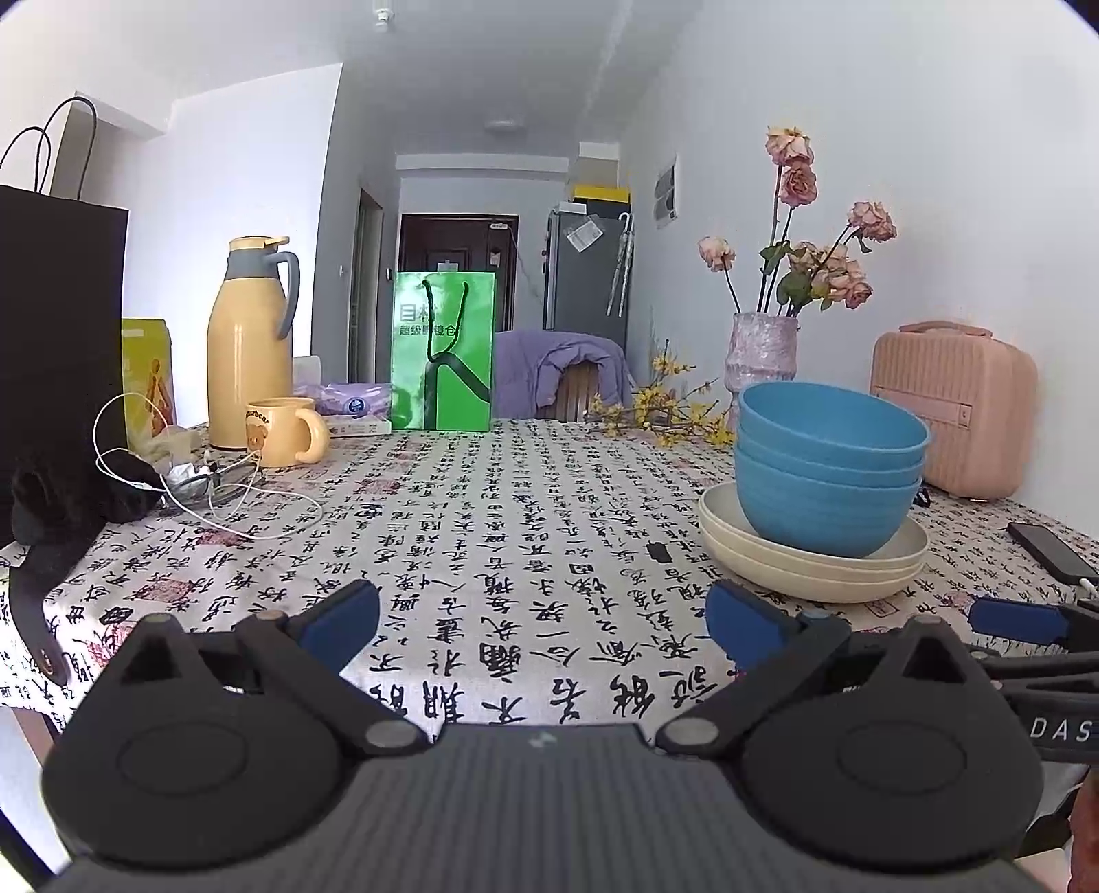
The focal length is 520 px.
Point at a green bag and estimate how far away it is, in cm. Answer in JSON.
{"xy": [444, 314], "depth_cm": 82.3}
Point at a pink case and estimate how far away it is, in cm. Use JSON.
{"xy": [967, 382], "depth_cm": 52.4}
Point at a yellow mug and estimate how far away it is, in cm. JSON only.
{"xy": [288, 432], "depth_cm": 57.1}
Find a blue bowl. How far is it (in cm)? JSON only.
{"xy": [814, 516], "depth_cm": 28.8}
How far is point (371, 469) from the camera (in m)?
0.593
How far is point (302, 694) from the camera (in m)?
0.065
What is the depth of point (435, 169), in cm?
435.3
